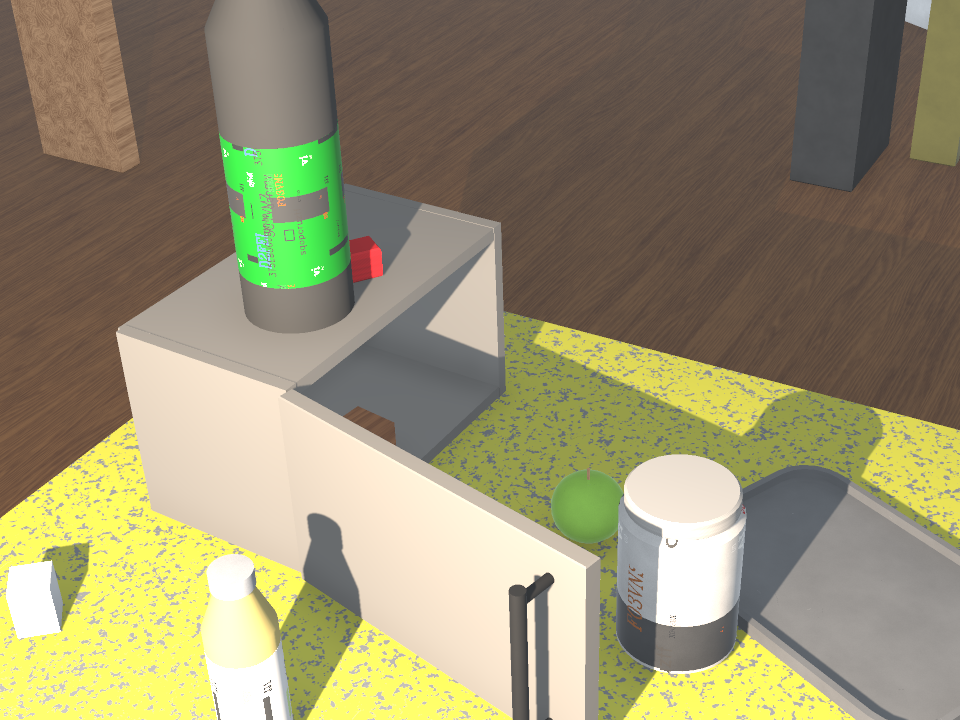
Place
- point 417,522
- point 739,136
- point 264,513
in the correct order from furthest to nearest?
point 739,136
point 264,513
point 417,522

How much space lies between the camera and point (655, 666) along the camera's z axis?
102.2 centimetres

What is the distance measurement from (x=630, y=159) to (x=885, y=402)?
1.19 meters

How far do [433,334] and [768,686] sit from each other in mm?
486

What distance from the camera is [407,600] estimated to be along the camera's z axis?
1.02 m

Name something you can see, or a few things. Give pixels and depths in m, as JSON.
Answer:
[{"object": "block", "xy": [34, 599], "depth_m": 1.065}]

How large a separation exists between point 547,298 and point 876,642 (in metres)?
2.07

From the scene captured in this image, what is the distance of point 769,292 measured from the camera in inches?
120.74

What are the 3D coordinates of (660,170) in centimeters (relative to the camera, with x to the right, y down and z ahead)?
(45.6, -47.8, 359.9)

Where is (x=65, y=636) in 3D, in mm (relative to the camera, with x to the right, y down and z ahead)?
(-315, 210, 1083)

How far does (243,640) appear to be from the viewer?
910mm

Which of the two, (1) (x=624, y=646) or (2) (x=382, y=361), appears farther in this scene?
(2) (x=382, y=361)

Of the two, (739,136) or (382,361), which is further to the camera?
(739,136)

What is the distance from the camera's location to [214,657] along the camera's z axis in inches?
36.22

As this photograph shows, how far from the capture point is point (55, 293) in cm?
317.1

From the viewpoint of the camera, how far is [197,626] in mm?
1087

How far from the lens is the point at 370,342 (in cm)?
139.5

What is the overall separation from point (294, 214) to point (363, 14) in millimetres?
3778
